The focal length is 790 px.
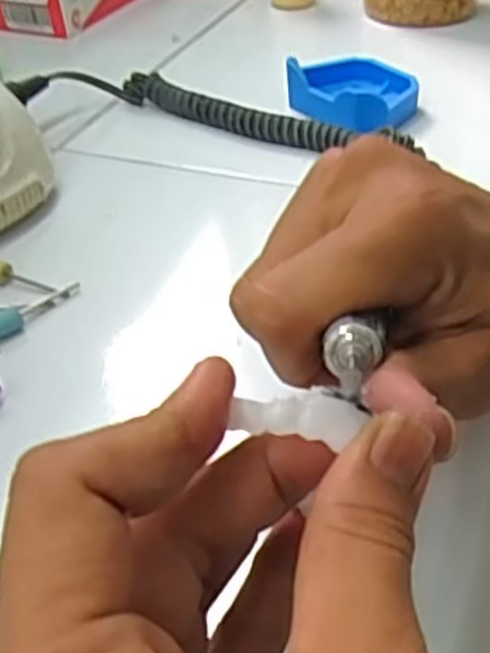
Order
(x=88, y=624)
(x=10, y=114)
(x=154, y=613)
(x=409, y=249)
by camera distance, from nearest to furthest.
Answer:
(x=88, y=624)
(x=154, y=613)
(x=409, y=249)
(x=10, y=114)

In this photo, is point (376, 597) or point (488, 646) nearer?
point (376, 597)

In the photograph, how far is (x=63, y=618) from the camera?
132 mm

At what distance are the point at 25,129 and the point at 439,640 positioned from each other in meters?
0.317

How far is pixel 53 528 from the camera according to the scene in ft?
0.461

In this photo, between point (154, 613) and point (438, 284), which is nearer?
point (154, 613)

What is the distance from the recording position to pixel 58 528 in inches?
5.54

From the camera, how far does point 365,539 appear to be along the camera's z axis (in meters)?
0.150

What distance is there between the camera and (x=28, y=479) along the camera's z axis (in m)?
0.146

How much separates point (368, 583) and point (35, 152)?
0.332m

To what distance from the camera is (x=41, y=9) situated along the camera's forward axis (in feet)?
2.029

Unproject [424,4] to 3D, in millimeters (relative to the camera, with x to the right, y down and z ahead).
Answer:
(133, -235, 598)

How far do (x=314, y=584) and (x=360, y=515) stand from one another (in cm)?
1.8

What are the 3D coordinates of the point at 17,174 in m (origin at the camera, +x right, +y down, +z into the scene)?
(-0.108, -0.072, 0.404)

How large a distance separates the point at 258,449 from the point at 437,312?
7.8 cm

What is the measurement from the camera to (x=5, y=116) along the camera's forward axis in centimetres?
40.6

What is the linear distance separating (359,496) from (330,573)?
1.9cm

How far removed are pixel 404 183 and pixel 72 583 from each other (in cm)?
14.0

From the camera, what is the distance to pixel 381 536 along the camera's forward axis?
0.152m

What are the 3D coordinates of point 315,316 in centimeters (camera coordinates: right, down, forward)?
(1.9, -0.2, 20.7)

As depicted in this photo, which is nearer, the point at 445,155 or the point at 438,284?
the point at 438,284

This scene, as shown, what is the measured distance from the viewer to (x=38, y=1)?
614 millimetres

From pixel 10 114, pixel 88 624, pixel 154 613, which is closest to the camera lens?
pixel 88 624
